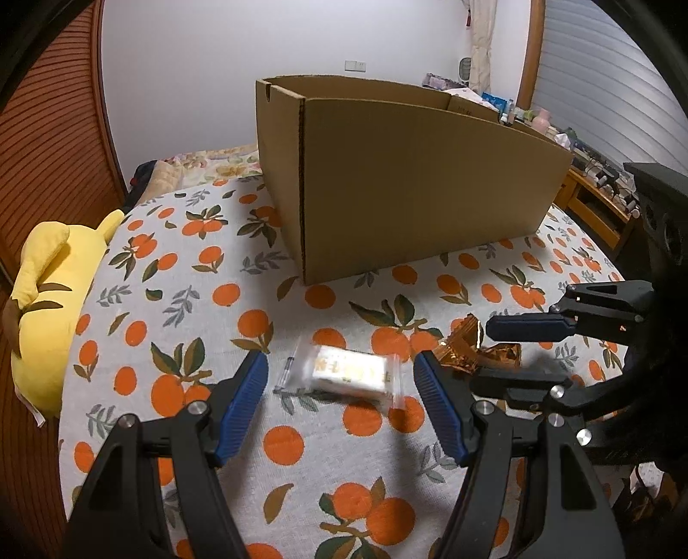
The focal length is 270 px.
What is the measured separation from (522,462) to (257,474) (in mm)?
150

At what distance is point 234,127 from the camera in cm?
156.2

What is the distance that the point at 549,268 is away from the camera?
0.754 feet

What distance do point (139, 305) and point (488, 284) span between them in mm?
284

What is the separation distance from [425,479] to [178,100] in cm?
212.9

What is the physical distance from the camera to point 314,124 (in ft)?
0.332

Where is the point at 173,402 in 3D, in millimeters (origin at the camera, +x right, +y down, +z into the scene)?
(-96, 67, 118)

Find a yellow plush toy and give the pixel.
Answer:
(47,310)

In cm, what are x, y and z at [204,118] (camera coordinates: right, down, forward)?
(-97.9, -118.9, 140.9)

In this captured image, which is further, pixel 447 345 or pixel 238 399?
pixel 447 345

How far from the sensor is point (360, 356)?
0.136 m

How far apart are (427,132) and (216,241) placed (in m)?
0.187

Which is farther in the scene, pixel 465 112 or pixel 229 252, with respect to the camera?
pixel 465 112

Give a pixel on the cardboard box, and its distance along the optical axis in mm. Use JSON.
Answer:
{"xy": [409, 181], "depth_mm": 144}

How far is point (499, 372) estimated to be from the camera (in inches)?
4.38

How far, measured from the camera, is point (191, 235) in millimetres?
216

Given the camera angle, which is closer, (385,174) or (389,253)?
(385,174)

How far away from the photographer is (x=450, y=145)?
0.131 metres

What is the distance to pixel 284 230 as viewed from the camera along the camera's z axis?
20.9cm
